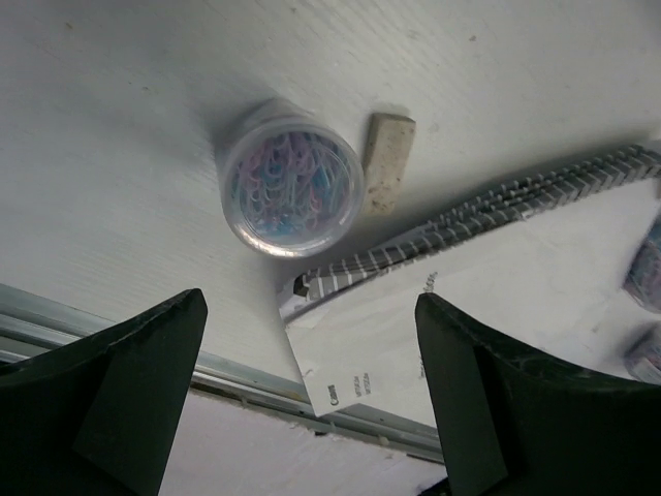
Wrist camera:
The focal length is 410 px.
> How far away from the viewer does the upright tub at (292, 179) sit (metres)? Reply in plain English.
That's 0.169 m.
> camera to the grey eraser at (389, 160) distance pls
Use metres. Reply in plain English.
Roughly 0.210 m from the viewpoint.
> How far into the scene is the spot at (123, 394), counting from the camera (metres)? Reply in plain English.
0.092 m from the camera.
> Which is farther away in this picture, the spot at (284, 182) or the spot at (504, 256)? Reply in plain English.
Probably the spot at (504, 256).
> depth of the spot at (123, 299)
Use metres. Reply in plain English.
I'd estimate 0.234 m.
